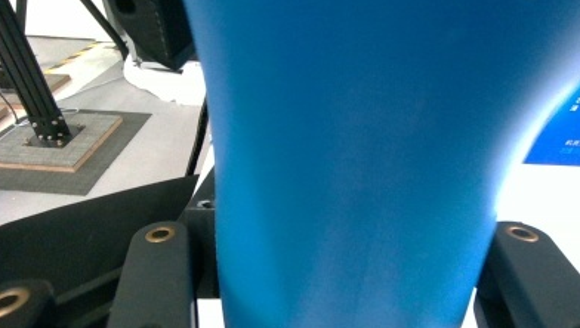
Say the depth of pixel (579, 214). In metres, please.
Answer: about 0.257 m
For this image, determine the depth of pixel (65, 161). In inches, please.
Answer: about 52.1 in
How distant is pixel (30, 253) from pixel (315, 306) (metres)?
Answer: about 0.365 m
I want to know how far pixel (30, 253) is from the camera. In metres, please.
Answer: about 0.314 m
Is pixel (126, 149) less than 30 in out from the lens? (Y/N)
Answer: N
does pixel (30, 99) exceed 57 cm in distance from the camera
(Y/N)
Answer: Y
